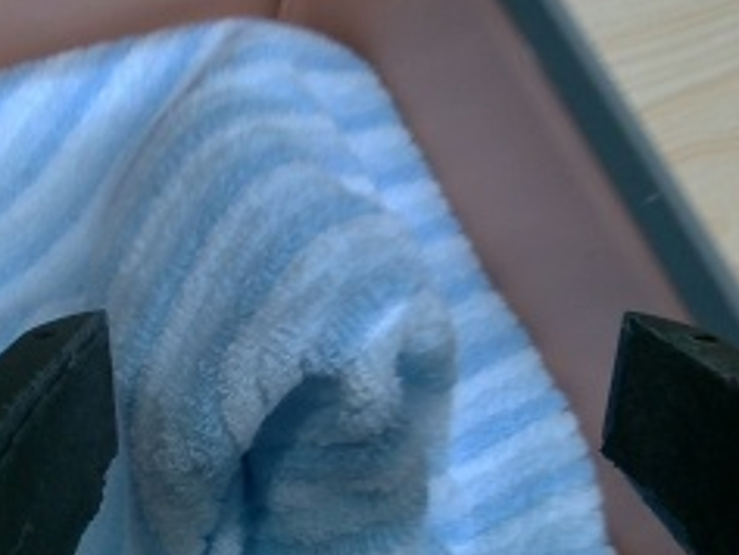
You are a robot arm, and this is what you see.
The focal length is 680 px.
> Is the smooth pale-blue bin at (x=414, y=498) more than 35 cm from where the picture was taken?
I can't tell, because I don't see any smooth pale-blue bin.
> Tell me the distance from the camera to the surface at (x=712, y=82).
28.9 cm
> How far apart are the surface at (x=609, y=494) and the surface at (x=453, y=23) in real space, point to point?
13.0 cm
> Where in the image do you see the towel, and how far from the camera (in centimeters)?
(x=266, y=403), 12.2 cm
